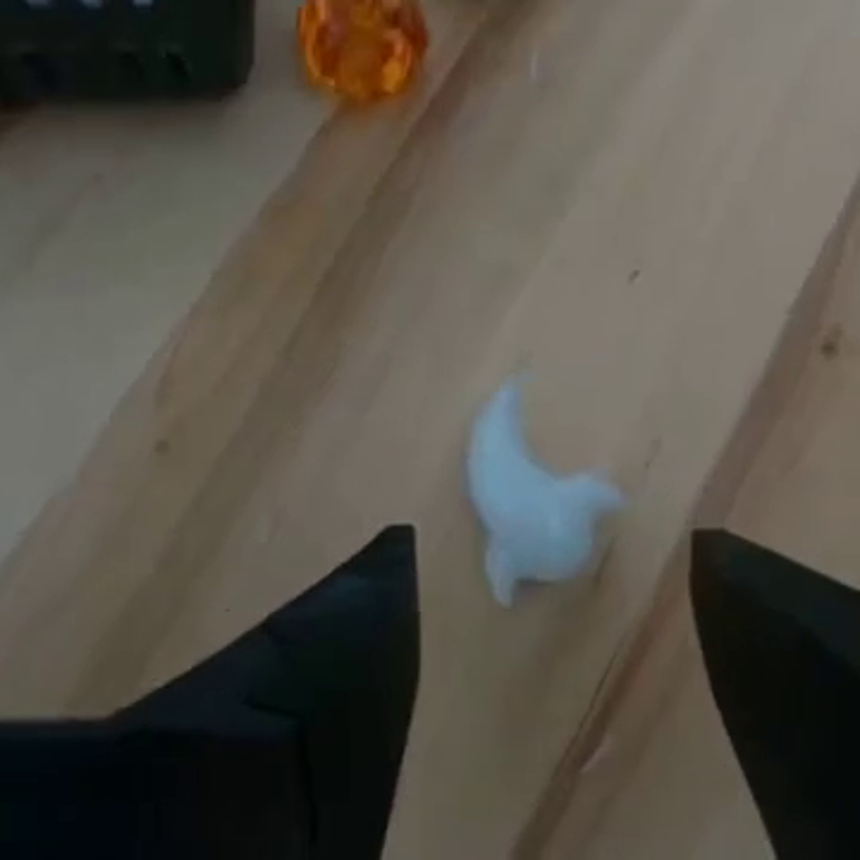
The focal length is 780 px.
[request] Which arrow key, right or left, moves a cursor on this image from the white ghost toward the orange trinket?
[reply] Left
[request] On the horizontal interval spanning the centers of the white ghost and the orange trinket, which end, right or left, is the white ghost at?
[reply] Right
